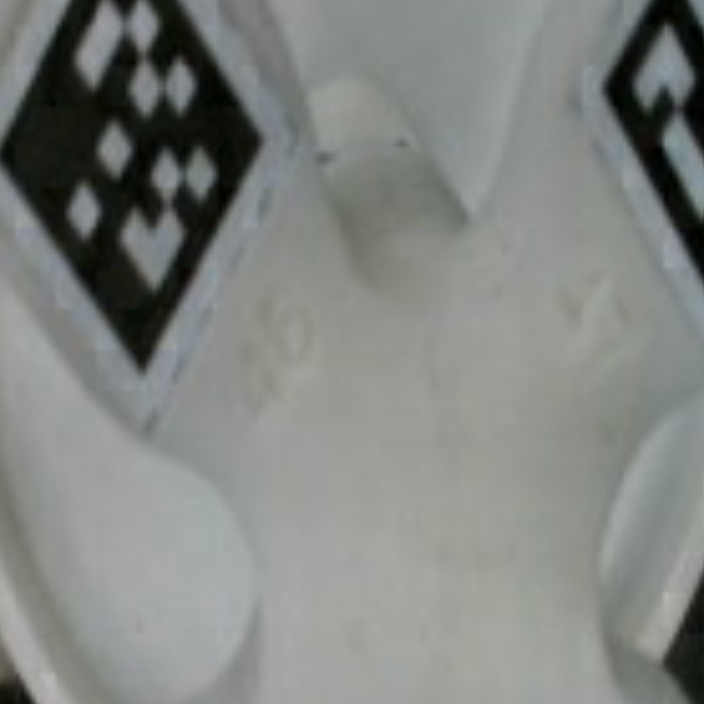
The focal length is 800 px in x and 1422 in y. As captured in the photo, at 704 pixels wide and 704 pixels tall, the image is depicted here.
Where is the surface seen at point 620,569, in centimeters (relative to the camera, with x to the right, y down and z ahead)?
(7.2, 3.3, 22.1)

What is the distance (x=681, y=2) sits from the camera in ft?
0.282

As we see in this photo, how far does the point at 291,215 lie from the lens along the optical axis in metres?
0.086

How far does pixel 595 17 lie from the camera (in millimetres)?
85

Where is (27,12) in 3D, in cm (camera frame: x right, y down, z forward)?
(-3.3, -1.9, 8.0)

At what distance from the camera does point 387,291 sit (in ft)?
0.292

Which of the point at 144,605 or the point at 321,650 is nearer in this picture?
the point at 321,650

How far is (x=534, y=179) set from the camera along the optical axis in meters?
0.087

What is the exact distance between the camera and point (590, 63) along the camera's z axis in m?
0.086

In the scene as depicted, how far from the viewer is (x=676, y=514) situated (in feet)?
0.704

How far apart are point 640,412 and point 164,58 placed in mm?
57

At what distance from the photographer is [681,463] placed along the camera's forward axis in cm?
21.5

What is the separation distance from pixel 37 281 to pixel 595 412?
0.204 ft

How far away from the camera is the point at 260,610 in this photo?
93mm

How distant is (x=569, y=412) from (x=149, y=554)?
0.465ft

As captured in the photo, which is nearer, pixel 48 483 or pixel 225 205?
pixel 225 205

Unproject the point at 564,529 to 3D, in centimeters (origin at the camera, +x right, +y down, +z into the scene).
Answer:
(2.5, 1.2, 9.5)

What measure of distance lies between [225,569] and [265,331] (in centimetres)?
13.1

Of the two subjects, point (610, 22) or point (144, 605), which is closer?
point (610, 22)

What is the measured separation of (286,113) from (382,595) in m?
0.033
